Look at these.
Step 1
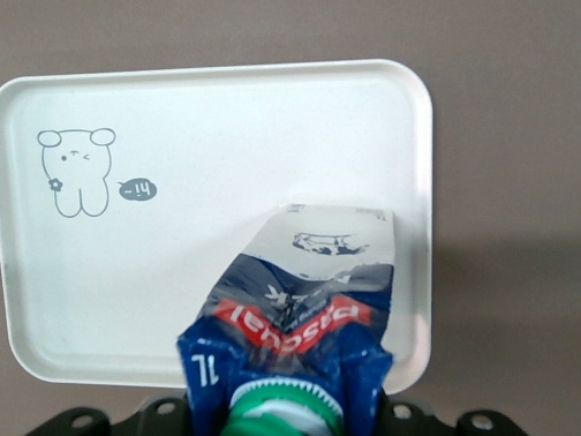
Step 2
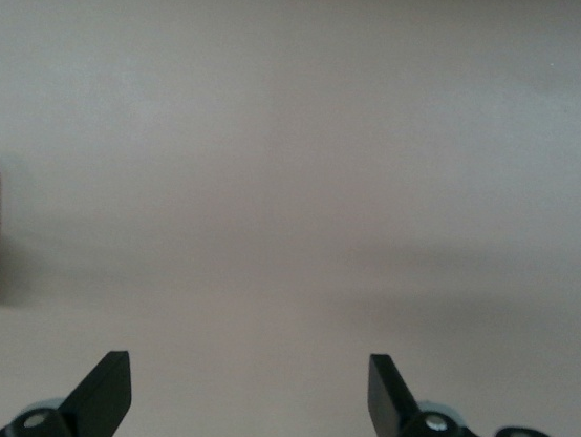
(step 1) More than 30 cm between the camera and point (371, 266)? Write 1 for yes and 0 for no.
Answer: 0
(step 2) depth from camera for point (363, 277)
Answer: 56.4 cm.
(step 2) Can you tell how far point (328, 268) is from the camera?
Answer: 56.2 cm.
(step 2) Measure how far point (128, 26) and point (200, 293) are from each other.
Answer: 36.5 cm.
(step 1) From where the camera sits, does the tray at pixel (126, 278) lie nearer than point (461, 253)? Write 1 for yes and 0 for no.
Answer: 0
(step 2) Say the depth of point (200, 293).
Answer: 56.8 cm.
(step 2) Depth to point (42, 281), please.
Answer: 56.7 cm.
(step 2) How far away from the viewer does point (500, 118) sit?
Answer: 53.0 cm.
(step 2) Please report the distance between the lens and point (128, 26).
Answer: 51.1 cm.
